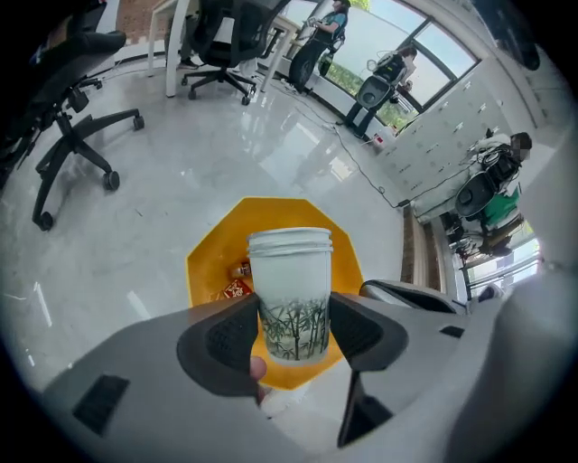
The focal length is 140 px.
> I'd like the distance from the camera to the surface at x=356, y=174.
The depth is 100.9 centimetres.
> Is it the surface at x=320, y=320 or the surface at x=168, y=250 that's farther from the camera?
That's the surface at x=168, y=250.
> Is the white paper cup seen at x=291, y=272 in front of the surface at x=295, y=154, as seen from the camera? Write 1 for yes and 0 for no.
1
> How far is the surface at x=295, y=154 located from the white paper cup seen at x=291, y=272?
Estimated: 81.0 centimetres.
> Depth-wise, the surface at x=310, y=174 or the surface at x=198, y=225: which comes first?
The surface at x=198, y=225 is nearer the lens.
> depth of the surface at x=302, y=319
The camera is 8.0 centimetres from the surface at x=302, y=319.
